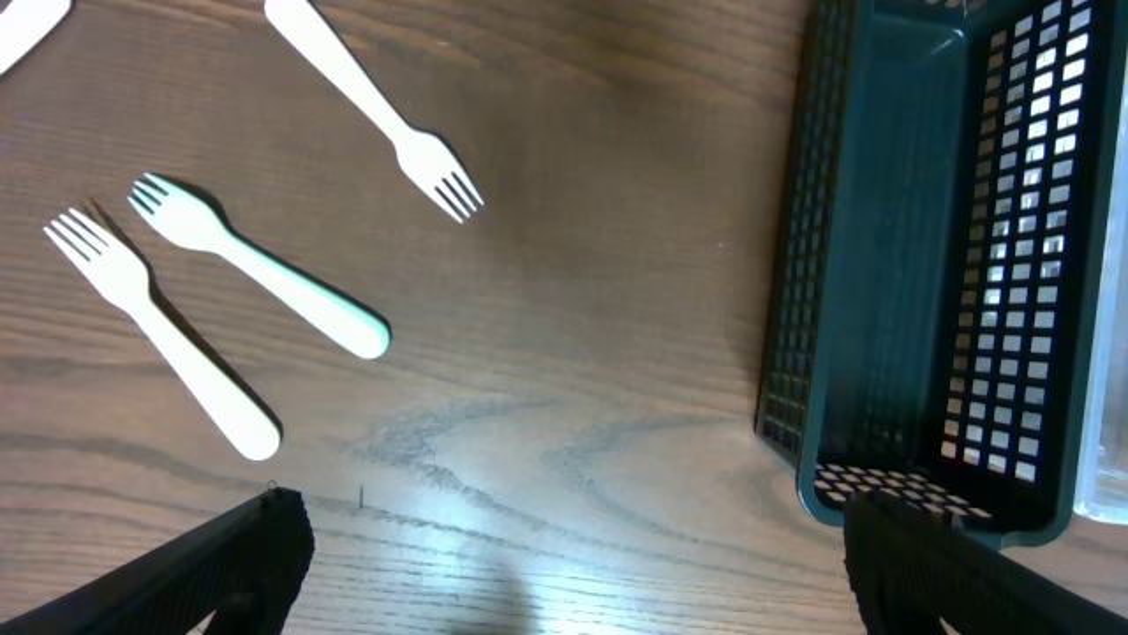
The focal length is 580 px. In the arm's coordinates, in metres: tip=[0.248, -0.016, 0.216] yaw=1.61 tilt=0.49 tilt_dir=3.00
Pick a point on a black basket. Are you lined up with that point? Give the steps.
Black basket: at (942, 244)
Spot straight below the gripper: (528, 389)
Error right in the image ~ 0.245 m
Error up in the image ~ 0.086 m
Image right, in the arm's axes = (cos(yaw), sin(yaw)) = (cos(1.61), sin(1.61)) = (-0.039, 0.999)
Image up, in the arm's axes = (-sin(yaw), cos(yaw)) = (-0.999, -0.039)
Move = error right * image right + error up * image up = 0.245 * (-0.039, 0.999) + 0.086 * (-0.999, -0.039) = (-0.095, 0.241) m
Target = tip + move = (0.248, -0.016) + (-0.095, 0.241) = (0.153, 0.225) m
Distance to move = sqrt((-0.095)**2 + 0.241**2) = 0.259 m
Lined up (within 0.02 m)? 0.259 >= 0.02, so no
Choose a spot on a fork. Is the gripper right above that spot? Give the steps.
Fork: at (115, 270)
Spot straight below the gripper: (528, 389)
Error right in the image ~ -0.221 m
Error up in the image ~ 0.064 m
Image right, in the arm's axes = (cos(yaw), sin(yaw)) = (cos(1.61), sin(1.61)) = (-0.039, 0.999)
Image up, in the arm's axes = (-sin(yaw), cos(yaw)) = (-0.999, -0.039)
Move = error right * image right + error up * image up = -0.221 * (-0.039, 0.999) + 0.064 * (-0.999, -0.039) = (-0.055, -0.223) m
Target = tip + move = (0.248, -0.016) + (-0.055, -0.223) = (0.193, -0.239) m
Distance to move = sqrt((-0.055)**2 + (-0.223)**2) = 0.230 m
Lined up (within 0.02 m)? 0.230 >= 0.02, so no
